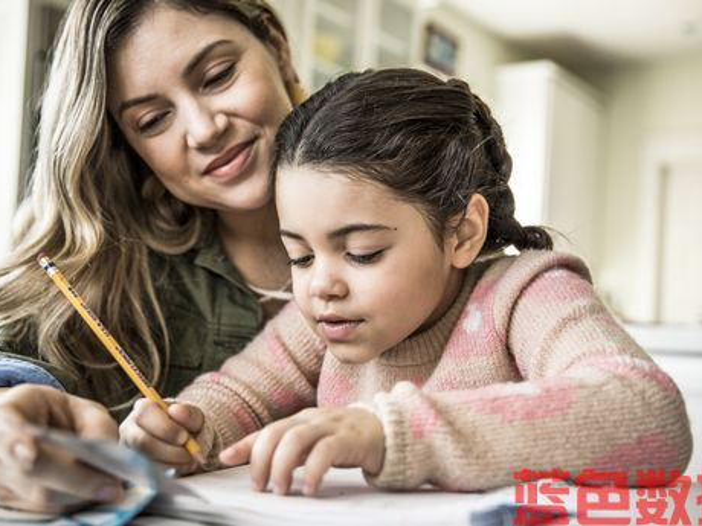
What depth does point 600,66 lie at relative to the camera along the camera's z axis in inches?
244

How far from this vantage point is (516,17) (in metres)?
5.25

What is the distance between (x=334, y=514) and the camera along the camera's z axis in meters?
0.55

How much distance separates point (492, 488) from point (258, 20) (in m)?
0.77

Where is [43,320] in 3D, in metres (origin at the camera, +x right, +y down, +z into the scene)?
(-0.36, 0.07, 1.03)

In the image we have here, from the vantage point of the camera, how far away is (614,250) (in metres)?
6.23

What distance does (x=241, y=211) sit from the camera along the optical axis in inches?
44.8

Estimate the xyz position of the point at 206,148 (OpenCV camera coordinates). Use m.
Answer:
(-0.17, -0.14, 1.06)

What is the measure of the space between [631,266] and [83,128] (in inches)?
220

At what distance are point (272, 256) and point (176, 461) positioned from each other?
565 mm

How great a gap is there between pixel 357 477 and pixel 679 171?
5.82m

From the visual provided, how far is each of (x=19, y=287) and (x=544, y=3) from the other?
4466mm

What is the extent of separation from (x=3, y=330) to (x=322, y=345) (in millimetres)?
360

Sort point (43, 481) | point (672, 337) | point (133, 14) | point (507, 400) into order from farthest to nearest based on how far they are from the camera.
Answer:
point (672, 337) → point (133, 14) → point (507, 400) → point (43, 481)

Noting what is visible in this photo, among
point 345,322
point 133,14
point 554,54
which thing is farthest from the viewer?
point 554,54

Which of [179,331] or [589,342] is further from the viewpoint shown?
[179,331]

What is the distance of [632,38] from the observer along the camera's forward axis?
221 inches

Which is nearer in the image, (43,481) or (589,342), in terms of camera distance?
(43,481)

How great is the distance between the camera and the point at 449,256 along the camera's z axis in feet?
2.87

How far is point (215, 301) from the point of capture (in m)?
1.21

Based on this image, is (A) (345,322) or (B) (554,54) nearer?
(A) (345,322)

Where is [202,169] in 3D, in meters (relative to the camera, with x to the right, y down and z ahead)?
(-0.18, -0.11, 1.07)

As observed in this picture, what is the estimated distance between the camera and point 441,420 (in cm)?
62
